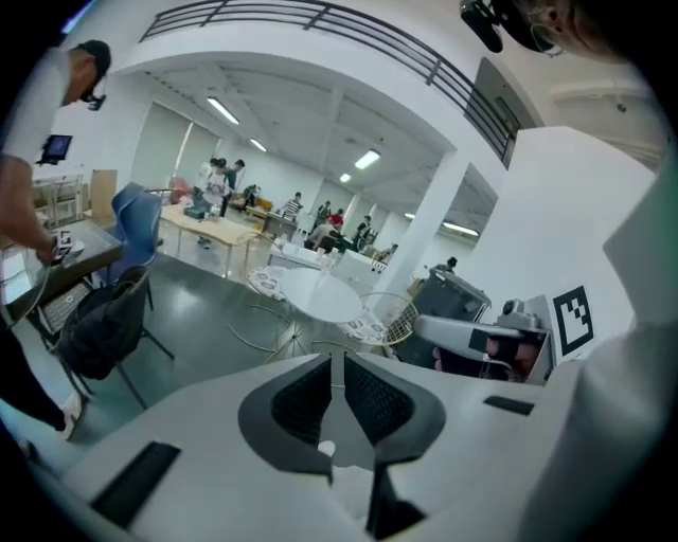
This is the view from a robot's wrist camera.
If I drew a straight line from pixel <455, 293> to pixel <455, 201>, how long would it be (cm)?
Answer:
About 319.6 cm.
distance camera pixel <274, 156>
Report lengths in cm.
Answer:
About 480.8 cm.
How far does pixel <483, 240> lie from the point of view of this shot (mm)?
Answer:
About 1686 mm.
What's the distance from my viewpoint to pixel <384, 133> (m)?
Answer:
About 2.062 m.
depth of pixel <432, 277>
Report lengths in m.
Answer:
About 1.466 m.
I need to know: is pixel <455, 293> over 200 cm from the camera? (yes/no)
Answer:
No.
